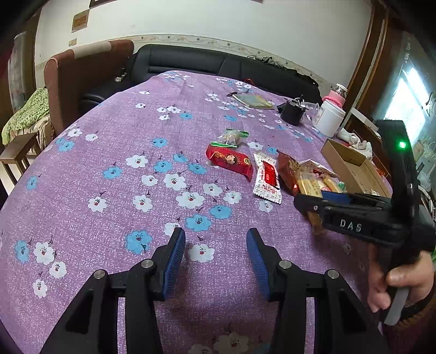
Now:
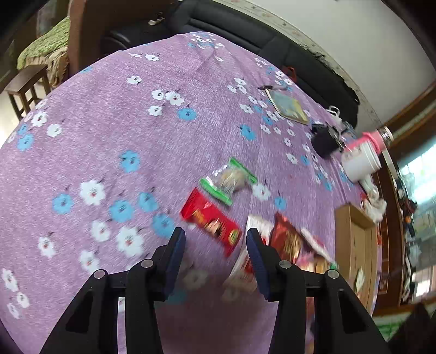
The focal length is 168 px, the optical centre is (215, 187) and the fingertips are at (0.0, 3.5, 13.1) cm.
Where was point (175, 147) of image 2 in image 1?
[187, 132]
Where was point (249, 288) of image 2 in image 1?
[276, 197]
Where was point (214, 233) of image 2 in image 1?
[233, 161]
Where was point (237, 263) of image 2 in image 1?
[257, 176]
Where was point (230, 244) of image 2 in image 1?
[247, 165]
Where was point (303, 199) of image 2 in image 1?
[289, 147]
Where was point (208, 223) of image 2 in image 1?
[227, 156]
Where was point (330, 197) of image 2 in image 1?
[312, 145]
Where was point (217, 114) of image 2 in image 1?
[205, 112]
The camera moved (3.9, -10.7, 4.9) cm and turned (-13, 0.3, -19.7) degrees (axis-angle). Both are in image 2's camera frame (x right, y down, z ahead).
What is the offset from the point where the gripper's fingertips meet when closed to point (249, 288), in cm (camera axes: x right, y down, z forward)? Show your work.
Match in image 1: (276, 197)
Lens distortion: too large to triangulate
Estimated depth ≈ 14.5 cm
Right of the camera ≈ 3.5 cm
Down from the camera ≈ 10.2 cm
Offset = (right, down, depth) - fingertips = (3.5, 10.2, 14.5) - (0.0, 3.5, 13.1) = (3.5, 6.7, 1.4) cm
Would closing now pinch that exact spot? no
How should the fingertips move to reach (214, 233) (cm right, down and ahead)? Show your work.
Match in image 1: (233, 161)
Lens distortion: small
With the camera's turn undone = (233, 161) rotated by (13, -0.3, 19.7) degrees = (248, 129)
Shift in y = 129 - 233 = -104 px
Pixels from centre = 129 - 187 = -58 px
Depth = (focal length * move down - pixels from centre * move ahead) / shift = (168 * (-10.7) - (-58) * 4.9) / (-104) = (-1797.6 - (-284.2)) / (-104) = -1513.4 / (-104) = 14.6 cm
Right of the camera = (x - centre x) * depth / focal length = (214 - 215) * 14.6 / 168 = -0.1 cm
Down from the camera = (y - centre y) * depth / focal length = (233 - 187) * 14.6 / 168 = 4.0 cm
Offset = (right, down, depth) - fingertips = (-0.1, 4.0, 14.6) - (0.0, 3.5, 13.1) = (-0.1, 0.5, 1.5) cm
Would closing now pinch that exact spot? maybe
